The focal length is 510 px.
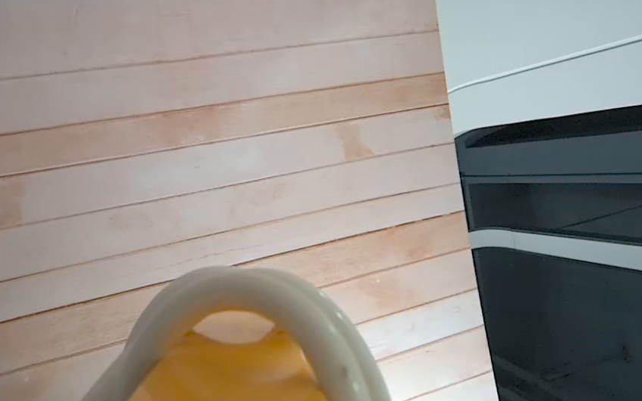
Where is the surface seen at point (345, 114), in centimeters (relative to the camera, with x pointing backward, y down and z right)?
(-85.4, -13.7, 3.6)

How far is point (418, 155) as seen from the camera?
0.918 meters

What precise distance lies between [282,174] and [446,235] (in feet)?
1.073

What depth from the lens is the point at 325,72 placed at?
2.736ft

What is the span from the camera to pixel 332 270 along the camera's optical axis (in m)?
0.860

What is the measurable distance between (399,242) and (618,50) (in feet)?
4.252

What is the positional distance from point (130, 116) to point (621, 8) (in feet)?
5.317

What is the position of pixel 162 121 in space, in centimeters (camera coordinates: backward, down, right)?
(-72.8, -11.0, -23.9)

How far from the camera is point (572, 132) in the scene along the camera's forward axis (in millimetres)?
2493

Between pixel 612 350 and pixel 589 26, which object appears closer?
pixel 589 26

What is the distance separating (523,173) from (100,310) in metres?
2.501

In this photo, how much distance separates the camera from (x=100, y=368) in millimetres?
711

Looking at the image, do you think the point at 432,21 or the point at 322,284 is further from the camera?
the point at 432,21

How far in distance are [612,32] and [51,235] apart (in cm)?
177.3

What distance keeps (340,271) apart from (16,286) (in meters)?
0.488

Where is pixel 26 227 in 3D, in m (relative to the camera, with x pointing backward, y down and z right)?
(-0.660, 0.035, -0.406)

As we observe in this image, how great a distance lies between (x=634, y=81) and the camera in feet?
5.776

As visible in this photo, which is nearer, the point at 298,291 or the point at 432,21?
the point at 298,291

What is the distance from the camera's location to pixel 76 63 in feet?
2.202

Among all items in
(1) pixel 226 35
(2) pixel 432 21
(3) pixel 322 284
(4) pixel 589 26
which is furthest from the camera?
(4) pixel 589 26

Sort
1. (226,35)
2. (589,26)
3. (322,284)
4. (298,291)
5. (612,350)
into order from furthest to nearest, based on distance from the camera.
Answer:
(612,350) > (589,26) > (322,284) > (226,35) > (298,291)

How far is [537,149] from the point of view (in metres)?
2.681

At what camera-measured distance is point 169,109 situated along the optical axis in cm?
73.1
